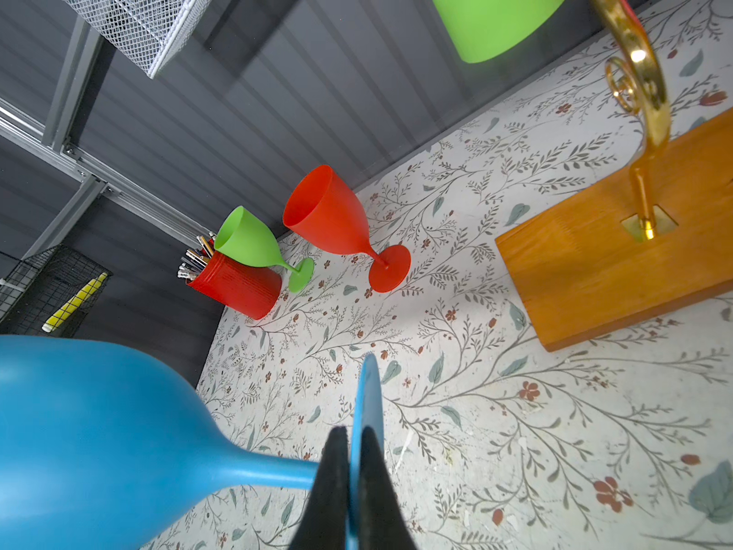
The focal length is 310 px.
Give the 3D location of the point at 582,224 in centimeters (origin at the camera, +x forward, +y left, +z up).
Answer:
(28.6, -19.4, 4.3)

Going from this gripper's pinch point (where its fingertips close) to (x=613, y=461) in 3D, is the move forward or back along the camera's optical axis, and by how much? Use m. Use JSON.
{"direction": "forward", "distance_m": 0.127}

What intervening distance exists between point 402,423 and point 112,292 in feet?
2.258

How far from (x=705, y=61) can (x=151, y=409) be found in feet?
1.627

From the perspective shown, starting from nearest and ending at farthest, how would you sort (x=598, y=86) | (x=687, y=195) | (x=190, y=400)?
1. (x=190, y=400)
2. (x=687, y=195)
3. (x=598, y=86)

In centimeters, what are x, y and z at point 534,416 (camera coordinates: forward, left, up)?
(26.2, -13.7, -10.9)

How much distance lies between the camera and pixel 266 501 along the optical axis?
1.335 feet

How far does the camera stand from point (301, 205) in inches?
15.33

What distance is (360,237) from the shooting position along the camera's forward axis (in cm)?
38.0

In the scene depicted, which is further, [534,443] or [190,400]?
[534,443]

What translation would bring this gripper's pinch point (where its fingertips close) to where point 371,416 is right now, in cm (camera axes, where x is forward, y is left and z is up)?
(0.2, -0.6, 0.7)

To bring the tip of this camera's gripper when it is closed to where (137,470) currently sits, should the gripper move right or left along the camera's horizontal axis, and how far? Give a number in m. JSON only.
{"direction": "left", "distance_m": 0.064}

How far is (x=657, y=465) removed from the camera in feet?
0.686

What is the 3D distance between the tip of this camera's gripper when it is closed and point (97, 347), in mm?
95

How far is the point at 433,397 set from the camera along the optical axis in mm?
326

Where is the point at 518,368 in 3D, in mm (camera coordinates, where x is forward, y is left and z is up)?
(287, -136, -79)

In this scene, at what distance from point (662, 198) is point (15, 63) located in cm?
93.5

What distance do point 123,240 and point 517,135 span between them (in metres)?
0.827

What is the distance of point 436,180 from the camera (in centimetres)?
48.0

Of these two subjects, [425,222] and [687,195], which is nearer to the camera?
[687,195]

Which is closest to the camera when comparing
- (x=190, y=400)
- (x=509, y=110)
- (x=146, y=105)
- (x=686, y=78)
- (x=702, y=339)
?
(x=190, y=400)

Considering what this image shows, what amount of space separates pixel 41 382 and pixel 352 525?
9.9cm

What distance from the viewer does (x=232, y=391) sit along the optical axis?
58.9 cm

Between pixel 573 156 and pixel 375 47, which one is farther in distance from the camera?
pixel 375 47

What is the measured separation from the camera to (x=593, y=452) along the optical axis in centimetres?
23.0

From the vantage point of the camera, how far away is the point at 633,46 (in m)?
0.148

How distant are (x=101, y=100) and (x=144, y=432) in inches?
28.49
